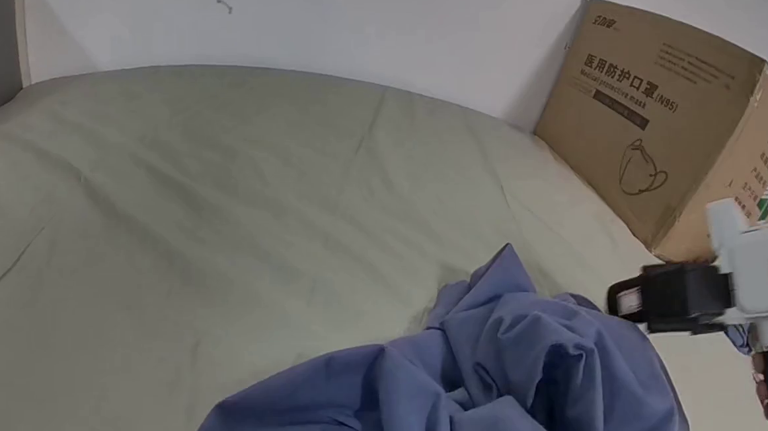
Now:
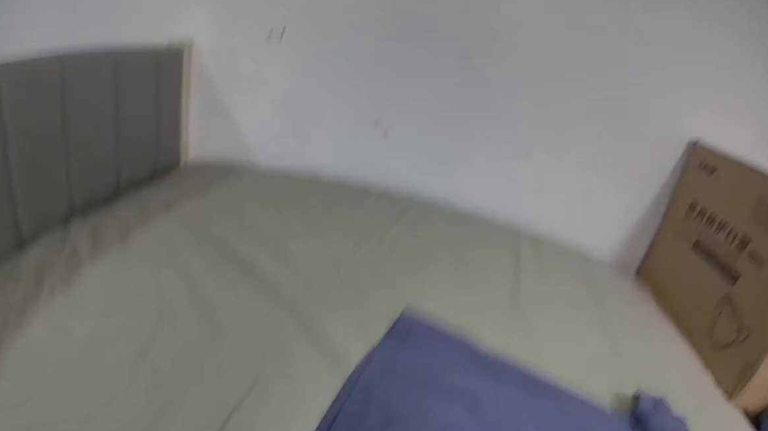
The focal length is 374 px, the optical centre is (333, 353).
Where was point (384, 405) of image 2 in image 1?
[153, 256]
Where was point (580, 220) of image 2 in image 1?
[462, 78]
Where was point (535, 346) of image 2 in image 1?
[382, 181]
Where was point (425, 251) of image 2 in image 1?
[260, 109]
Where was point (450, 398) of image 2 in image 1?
[245, 238]
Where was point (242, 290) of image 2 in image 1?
[34, 181]
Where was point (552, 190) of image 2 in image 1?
[426, 48]
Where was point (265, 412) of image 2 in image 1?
[18, 293]
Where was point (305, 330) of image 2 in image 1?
[85, 201]
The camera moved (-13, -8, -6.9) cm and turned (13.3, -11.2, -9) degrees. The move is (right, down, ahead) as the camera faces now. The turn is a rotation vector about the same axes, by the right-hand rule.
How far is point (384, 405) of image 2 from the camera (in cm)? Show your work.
Match in image 1: (153, 256)
Lens distortion: too large to triangulate
Depth by eye ≈ 37.2 cm
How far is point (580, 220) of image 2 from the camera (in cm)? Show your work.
Match in image 1: (462, 78)
Lens distortion: too large to triangulate
Depth by eye ≈ 93.0 cm
